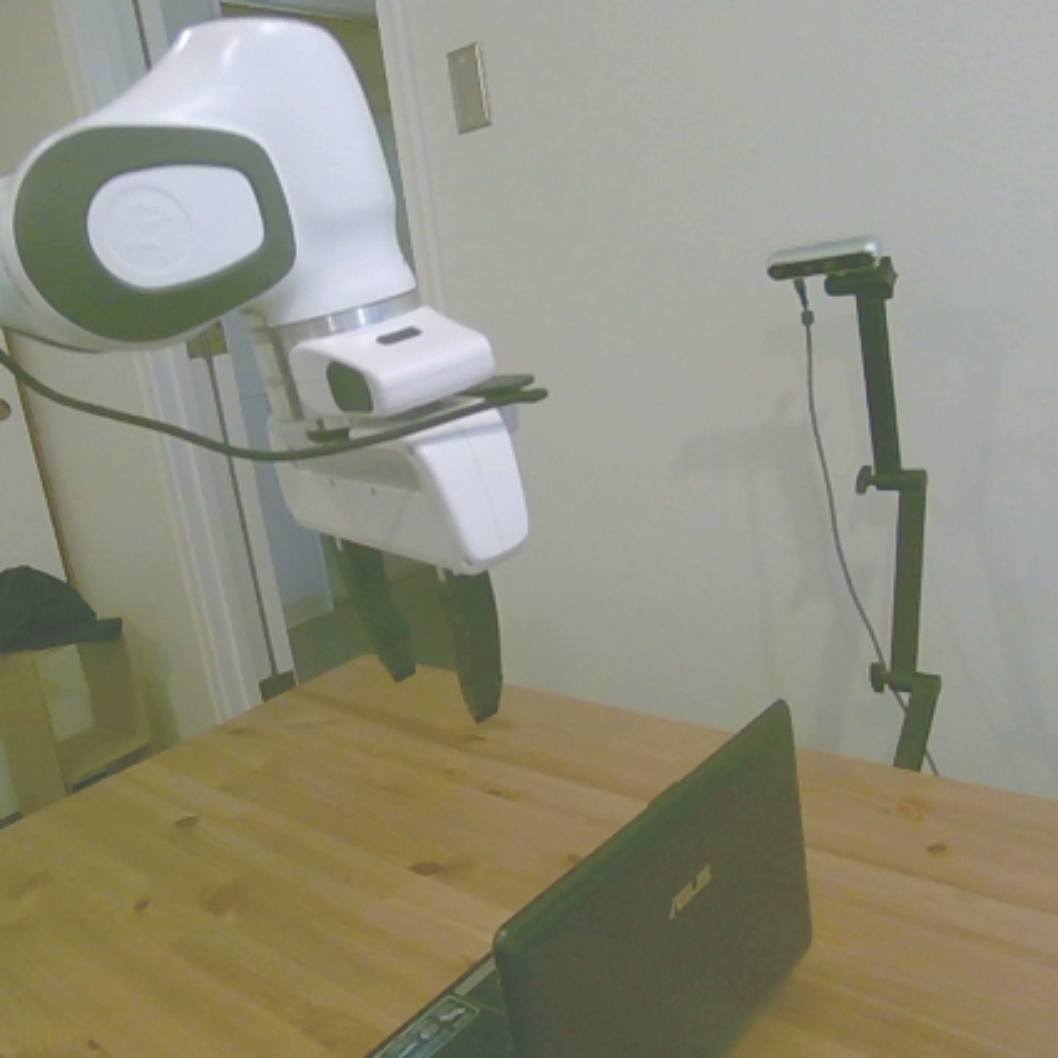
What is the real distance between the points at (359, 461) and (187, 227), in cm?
14.5
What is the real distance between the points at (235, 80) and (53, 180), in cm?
9.0
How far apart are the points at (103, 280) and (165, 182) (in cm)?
4.6
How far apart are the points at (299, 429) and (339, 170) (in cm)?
15.0
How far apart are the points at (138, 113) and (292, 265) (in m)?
0.083
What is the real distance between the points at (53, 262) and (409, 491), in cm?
17.6
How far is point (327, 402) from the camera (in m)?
0.455
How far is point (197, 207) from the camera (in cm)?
39.4
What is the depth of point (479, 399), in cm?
44.6
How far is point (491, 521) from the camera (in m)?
0.442
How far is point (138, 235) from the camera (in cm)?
38.6
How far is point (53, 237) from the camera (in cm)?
37.8
